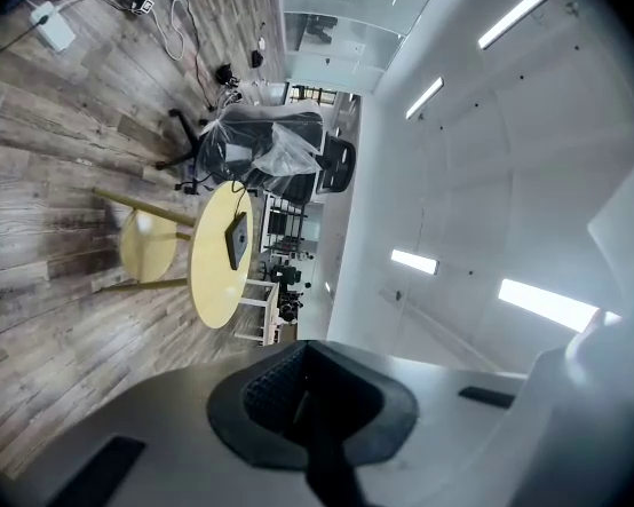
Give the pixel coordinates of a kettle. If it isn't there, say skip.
skip
